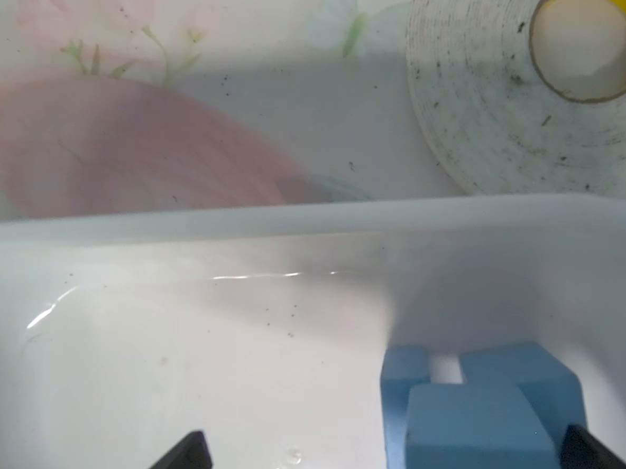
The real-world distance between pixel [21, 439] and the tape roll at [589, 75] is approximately 9.8 inches.
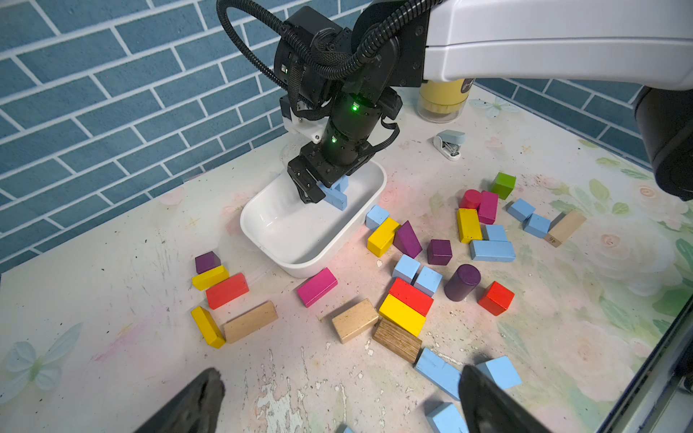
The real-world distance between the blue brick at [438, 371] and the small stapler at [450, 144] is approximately 15.9 inches.
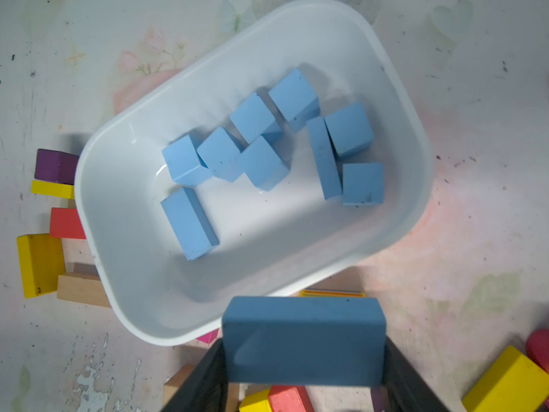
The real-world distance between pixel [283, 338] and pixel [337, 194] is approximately 4.8 inches.
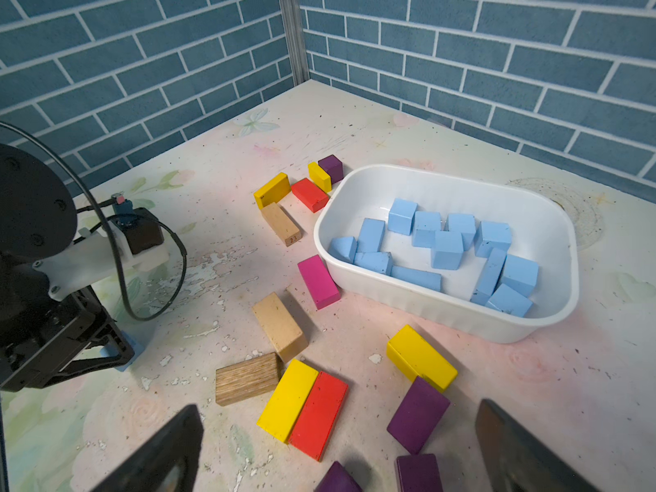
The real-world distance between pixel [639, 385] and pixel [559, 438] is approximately 3.7 inches.
